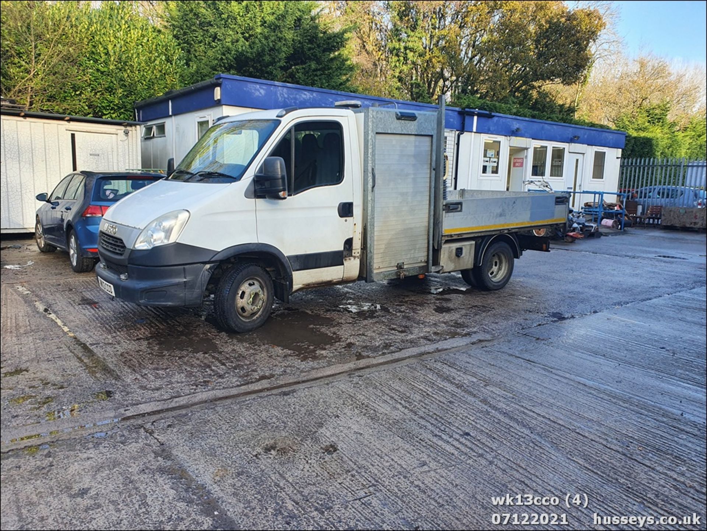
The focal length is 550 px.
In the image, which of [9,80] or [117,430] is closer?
[117,430]

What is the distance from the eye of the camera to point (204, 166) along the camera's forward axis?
20.5ft

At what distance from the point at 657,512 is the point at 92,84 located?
1713 centimetres

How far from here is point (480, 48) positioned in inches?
1148

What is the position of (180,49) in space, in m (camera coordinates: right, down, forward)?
(-6.47, -8.07, 20.55)

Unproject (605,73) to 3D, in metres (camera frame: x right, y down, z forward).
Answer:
(17.73, -13.52, 38.62)

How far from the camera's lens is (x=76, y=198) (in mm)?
8945

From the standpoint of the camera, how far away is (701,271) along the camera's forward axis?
36.9 ft

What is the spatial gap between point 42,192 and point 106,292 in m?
8.12

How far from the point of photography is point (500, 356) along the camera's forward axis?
563 cm

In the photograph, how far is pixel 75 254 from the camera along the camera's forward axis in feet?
29.1

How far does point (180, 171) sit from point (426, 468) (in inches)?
181

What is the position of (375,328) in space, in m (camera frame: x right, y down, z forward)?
(0.26, 0.75, 6.53)

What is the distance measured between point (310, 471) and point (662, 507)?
2049 mm

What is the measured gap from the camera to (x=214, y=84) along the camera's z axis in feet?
40.7

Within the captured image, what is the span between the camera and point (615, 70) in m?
38.1

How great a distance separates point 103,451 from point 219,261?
2.46 metres

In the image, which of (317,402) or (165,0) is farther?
(165,0)

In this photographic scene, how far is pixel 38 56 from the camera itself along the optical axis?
9.59 m

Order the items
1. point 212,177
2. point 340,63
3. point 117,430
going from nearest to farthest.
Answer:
point 117,430, point 212,177, point 340,63

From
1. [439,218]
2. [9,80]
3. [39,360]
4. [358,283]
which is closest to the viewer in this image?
[39,360]

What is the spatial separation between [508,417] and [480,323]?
2684 millimetres

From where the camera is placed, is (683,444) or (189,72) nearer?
(683,444)
